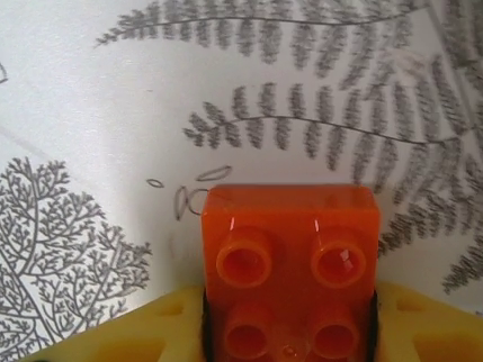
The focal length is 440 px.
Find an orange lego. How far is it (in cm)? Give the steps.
Location: (291, 249)
Edge pixels: (207, 298), (372, 298)
Size in pixels = 372 − 207 = 165 px
Real size ≈ 3.1 cm
Depth = focal length × real size / size in pixels = 440 × 3.1 / 165 = 8.3 cm
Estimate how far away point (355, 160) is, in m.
0.085
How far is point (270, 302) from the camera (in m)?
0.082
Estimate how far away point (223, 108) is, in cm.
8.1
